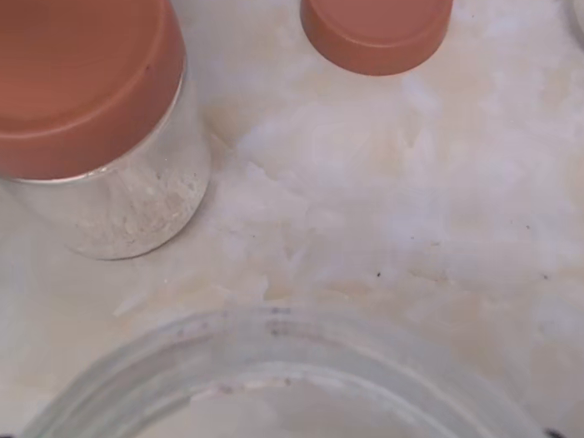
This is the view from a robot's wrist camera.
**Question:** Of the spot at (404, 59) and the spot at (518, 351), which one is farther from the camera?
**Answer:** The spot at (404, 59)

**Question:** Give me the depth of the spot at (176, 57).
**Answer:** 0.180 m

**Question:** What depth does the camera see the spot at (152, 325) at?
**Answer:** 0.255 m

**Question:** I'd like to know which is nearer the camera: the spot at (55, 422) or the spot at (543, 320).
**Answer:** The spot at (55, 422)

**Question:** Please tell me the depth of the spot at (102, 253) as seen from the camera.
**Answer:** 0.246 m

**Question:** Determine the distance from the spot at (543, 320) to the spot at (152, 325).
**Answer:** 0.175 m

